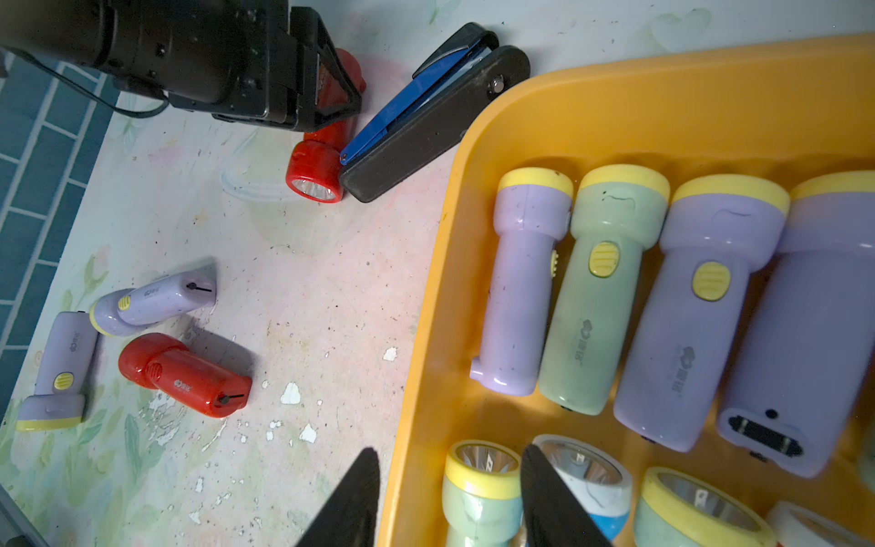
Input: Give me the in-plane correction for aiming the gripper at the shallow yellow plastic tray at (764, 110). Measure in mm.
Output: You'd go 144 mm right and 91 mm up.
Input: Checking alignment with the red flashlight at (156, 361): does the arm go left or right?
Output: Confirmed: left.
Input: How far forward is the red flashlight at (156, 361), measured from the fingertips along where the gripper points in mm?
Output: Around 154 mm forward.
